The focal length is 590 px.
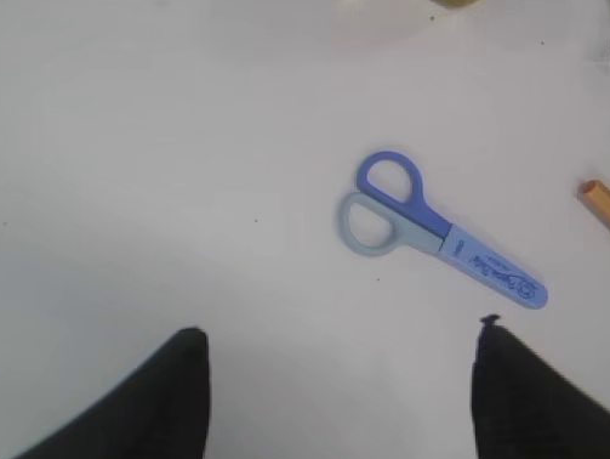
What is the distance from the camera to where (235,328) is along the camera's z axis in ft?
0.900

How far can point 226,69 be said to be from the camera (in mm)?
274

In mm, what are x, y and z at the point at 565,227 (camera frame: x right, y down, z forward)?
(142, -1, 320)

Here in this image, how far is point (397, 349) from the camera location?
0.966 ft

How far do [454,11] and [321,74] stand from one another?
0.081 meters

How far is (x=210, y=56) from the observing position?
0.273m

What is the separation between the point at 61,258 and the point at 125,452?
0.642ft

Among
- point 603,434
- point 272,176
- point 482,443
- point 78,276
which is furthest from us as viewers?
point 272,176

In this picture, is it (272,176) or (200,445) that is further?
(272,176)

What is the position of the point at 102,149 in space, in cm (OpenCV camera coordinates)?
(-8.7, -3.4, 26.1)

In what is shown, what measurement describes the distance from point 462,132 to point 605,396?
6.51 inches

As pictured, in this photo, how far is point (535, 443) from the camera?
0.290 feet

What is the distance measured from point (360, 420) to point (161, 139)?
6.34 inches

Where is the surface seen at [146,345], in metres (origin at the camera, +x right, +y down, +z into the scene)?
(-0.069, 0.050, 0.265)

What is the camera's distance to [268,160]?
0.279 m

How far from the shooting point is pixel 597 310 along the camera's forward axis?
32.5 cm

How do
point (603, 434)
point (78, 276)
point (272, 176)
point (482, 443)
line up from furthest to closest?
point (272, 176)
point (78, 276)
point (482, 443)
point (603, 434)

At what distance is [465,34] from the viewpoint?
30.6 centimetres

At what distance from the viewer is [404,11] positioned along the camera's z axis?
0.297 metres

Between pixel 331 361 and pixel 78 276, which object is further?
pixel 331 361

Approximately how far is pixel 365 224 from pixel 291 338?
0.213 feet

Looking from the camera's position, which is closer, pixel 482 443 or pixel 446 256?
pixel 482 443

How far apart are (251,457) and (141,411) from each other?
20.2 cm
